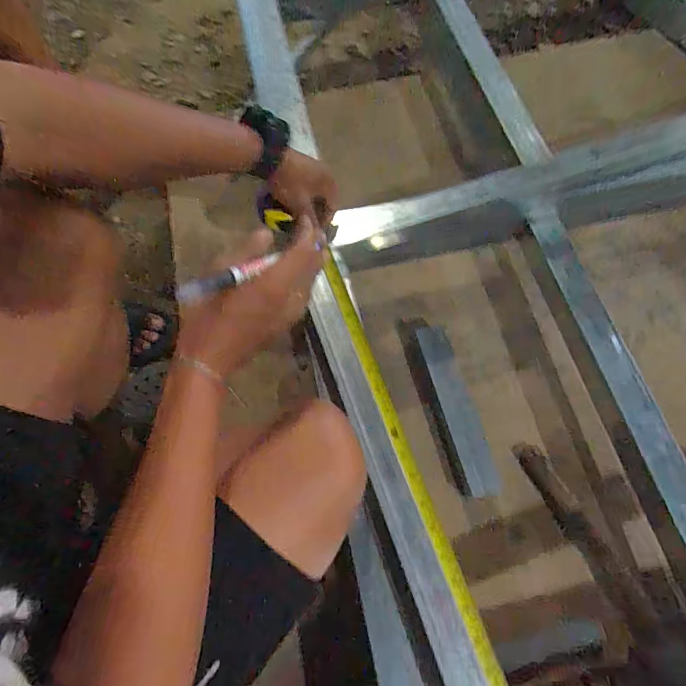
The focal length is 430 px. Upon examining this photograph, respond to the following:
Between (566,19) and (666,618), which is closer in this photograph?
(666,618)

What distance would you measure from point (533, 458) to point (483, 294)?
0.28 meters

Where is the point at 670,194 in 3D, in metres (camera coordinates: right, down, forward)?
(0.522, -0.236, 0.678)

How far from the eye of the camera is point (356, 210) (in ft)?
2.04

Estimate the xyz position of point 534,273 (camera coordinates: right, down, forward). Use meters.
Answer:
(0.311, -0.114, 0.693)

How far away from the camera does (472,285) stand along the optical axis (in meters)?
0.74

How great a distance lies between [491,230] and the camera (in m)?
0.66

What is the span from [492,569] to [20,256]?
2.226ft

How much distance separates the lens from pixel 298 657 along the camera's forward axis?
1.840 feet

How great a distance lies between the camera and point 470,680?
367 mm

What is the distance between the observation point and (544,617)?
23.40 inches

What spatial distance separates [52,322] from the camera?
370mm

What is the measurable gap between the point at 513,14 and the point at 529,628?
135.2cm

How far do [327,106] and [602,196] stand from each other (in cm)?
68.7

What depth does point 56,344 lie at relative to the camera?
37.4cm

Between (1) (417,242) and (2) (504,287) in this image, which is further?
(2) (504,287)

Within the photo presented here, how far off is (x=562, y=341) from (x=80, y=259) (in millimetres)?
684

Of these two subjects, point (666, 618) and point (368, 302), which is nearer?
point (666, 618)

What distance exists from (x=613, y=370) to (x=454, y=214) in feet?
1.00

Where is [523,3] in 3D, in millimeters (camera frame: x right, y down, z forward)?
(447, -842, 1055)

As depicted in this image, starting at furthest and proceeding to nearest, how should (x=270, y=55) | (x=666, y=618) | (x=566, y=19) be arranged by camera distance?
(x=566, y=19), (x=270, y=55), (x=666, y=618)

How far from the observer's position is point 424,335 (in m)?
0.69

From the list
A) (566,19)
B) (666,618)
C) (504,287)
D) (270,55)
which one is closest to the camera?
(666,618)
